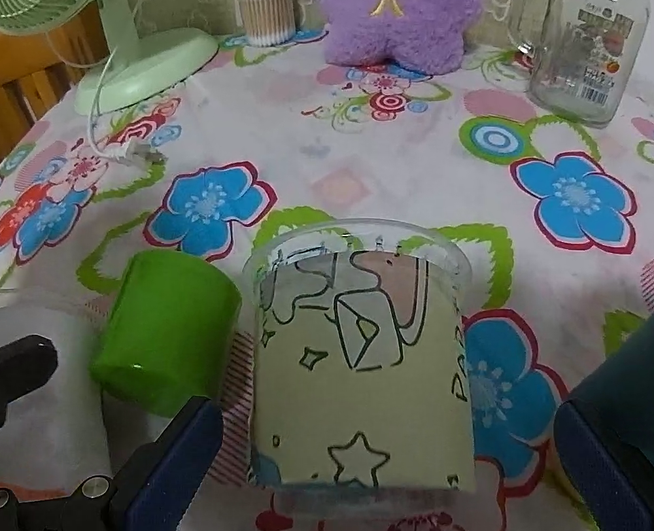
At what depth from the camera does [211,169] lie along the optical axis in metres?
0.248

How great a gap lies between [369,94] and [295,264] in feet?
0.733

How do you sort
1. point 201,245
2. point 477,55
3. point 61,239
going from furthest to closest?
1. point 477,55
2. point 61,239
3. point 201,245

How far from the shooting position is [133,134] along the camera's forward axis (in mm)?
296

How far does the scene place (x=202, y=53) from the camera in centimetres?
36.5

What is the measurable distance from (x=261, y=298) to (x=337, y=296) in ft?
0.088

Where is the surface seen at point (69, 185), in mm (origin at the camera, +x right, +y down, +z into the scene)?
(-206, -64, 267)

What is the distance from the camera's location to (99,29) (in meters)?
0.414

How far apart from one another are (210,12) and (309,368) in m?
0.479

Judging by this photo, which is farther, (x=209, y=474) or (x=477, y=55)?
(x=477, y=55)

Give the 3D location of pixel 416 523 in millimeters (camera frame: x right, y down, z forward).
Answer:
(28, 89, 116)

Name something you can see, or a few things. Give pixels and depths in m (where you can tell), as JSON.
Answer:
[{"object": "green cup", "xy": [162, 331], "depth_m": 0.122}, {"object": "patterned cup", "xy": [361, 364], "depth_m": 0.090}, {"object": "glass jar", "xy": [587, 37]}, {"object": "flowered table", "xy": [326, 155], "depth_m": 0.243}]

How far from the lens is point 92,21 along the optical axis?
399 millimetres

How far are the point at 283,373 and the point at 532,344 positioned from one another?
0.112m

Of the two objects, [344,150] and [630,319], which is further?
[344,150]

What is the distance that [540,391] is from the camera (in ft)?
0.456

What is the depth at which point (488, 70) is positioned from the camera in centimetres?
30.9

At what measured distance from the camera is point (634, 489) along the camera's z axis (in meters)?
0.053
